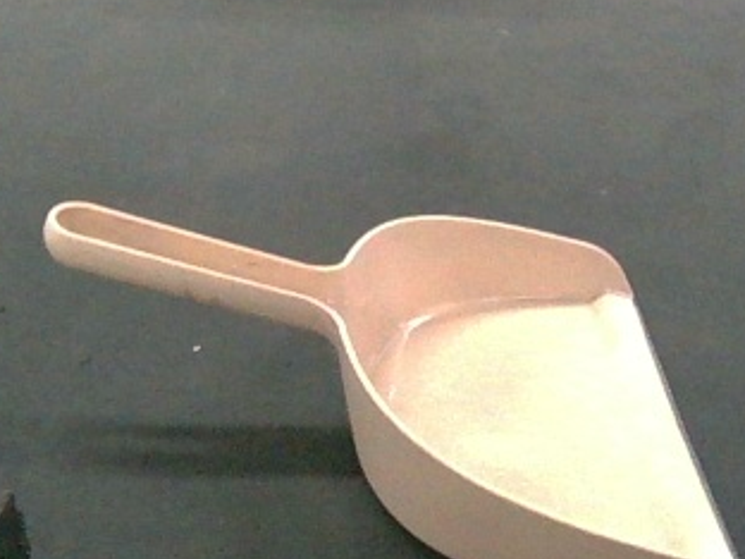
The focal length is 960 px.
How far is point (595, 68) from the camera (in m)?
0.940
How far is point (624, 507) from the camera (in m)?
0.391
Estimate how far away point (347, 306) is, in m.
0.427
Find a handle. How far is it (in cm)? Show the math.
Pixel: (132, 249)
Endpoints: (46, 226), (328, 301)
Size in pixels = √((328 − 46)² + (301 − 226)²) = 292 px
Real size ≈ 11.9 cm
Distance from the camera = focal length × real size ÷ size in pixels = 960 × 11.9 ÷ 292 = 39.1 cm
